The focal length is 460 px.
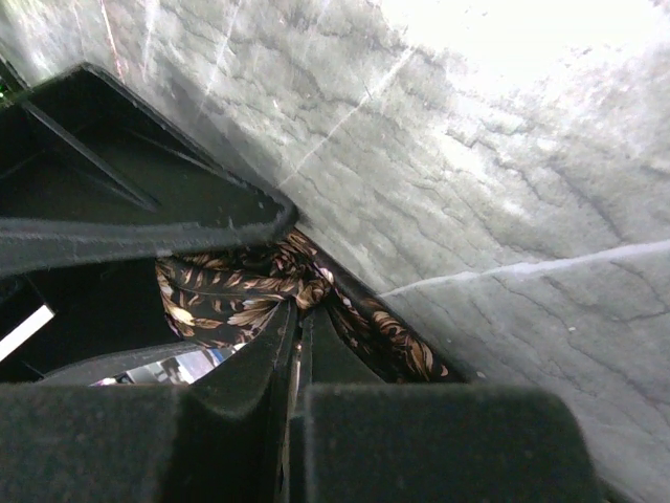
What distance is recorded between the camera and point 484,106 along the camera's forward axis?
0.067 metres

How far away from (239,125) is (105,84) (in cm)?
4.4

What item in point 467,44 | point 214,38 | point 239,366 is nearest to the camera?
point 467,44

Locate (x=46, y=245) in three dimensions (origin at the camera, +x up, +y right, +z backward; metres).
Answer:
(0.001, -0.071, -0.109)

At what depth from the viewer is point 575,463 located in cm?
3.1

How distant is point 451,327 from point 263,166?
0.069 m

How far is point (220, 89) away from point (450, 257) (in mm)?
80

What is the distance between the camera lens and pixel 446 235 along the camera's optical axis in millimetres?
88

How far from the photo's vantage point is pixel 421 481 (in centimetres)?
2.9

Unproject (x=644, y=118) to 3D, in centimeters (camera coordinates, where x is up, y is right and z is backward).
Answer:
(1.5, 3.5, -5.2)

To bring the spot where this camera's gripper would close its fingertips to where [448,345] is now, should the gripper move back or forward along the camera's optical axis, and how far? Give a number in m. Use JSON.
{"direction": "back", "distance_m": 0.040}

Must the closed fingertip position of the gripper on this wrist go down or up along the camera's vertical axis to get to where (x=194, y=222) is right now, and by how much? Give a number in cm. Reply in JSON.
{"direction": "up", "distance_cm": 2.6}

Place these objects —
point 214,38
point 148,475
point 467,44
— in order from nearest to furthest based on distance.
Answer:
point 148,475 < point 467,44 < point 214,38

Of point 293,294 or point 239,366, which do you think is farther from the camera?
point 293,294

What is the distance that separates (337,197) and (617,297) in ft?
0.205

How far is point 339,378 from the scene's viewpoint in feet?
0.267

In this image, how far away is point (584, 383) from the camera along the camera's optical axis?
0.082m

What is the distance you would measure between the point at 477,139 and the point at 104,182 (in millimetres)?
102

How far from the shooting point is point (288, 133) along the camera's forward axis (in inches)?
4.39

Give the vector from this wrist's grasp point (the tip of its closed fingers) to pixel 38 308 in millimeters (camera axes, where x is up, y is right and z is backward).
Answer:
(-4, -102, -18)

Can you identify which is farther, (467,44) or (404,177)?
(404,177)

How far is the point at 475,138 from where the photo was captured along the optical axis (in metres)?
0.071

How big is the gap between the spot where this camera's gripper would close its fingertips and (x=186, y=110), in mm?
77

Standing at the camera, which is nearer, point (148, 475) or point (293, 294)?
point (148, 475)

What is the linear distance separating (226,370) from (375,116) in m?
0.055

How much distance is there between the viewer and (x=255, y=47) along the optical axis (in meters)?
0.102

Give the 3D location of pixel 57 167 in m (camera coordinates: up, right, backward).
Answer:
(0.024, -0.080, -0.128)
